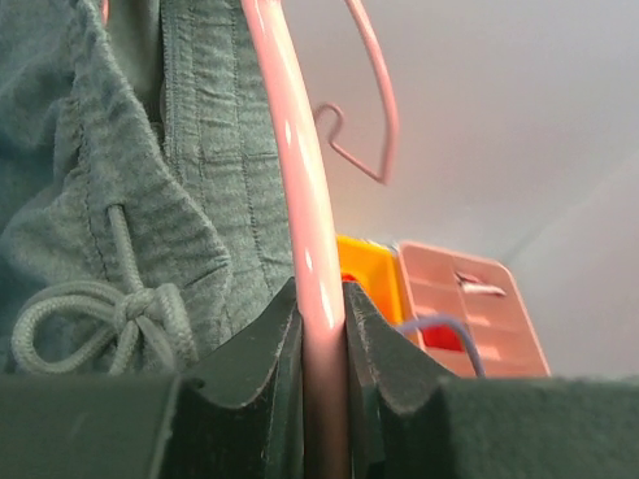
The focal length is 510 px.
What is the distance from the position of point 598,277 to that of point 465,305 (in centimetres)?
23.1

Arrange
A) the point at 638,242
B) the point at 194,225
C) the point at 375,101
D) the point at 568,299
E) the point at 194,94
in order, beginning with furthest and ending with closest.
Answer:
the point at 568,299 → the point at 638,242 → the point at 375,101 → the point at 194,94 → the point at 194,225

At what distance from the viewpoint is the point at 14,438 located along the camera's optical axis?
0.03 m

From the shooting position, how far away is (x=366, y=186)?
81.0cm

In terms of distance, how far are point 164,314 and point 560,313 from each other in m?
0.87

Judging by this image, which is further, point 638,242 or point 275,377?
point 638,242

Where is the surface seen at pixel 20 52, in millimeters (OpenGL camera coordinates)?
(-121, 76, -205)

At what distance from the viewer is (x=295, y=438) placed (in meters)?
0.09

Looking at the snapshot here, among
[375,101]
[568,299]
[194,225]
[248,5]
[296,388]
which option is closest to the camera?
[296,388]

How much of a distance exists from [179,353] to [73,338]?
45 millimetres

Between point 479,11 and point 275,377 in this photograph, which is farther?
point 479,11

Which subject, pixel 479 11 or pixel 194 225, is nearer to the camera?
pixel 194 225

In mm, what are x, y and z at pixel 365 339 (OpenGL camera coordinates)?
(9, -19, -98)

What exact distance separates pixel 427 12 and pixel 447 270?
0.42 meters

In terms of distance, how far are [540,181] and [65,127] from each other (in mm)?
818

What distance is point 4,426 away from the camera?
0.107 ft

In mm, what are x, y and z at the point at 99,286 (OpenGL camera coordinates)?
(-73, -15, -170)

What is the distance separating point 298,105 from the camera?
0.416ft

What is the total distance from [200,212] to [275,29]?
0.221ft

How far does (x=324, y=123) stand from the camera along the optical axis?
2.287ft

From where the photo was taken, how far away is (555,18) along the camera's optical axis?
2.023 feet

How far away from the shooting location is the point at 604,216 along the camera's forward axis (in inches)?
33.21

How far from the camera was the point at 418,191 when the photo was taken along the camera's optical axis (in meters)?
0.83
